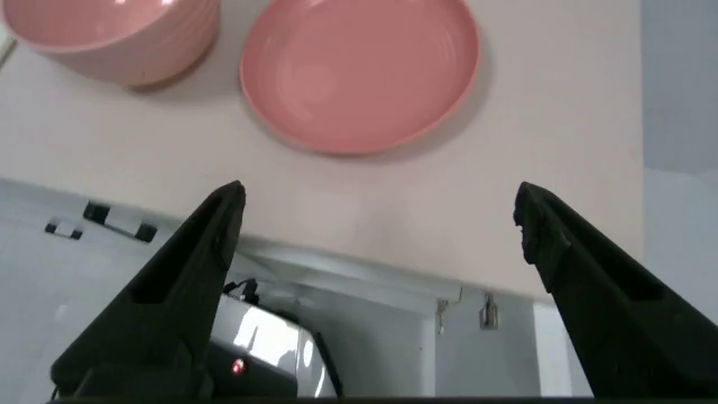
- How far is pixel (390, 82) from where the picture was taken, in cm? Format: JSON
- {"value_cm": 27.1}
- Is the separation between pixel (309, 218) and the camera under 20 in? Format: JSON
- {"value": true}
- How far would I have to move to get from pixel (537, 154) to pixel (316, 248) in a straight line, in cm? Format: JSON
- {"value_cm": 15.6}
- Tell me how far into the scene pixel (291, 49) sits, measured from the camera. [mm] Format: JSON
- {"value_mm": 291}
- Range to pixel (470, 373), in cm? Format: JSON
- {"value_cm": 40.0}
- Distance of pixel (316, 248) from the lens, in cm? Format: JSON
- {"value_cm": 23.4}
